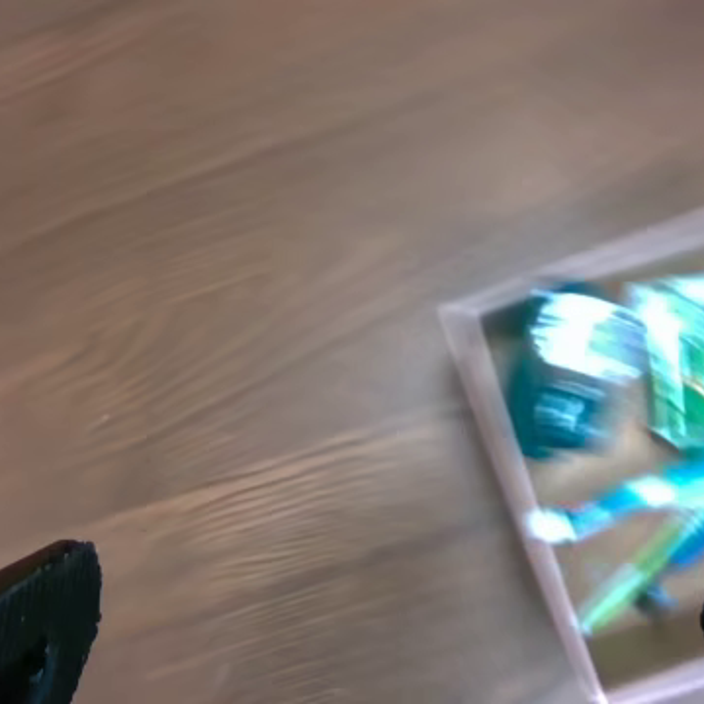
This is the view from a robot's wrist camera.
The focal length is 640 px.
How far would my fingertips travel in a straight line to get to the green packet near 691,309 (m)? roughly 0.323 meters
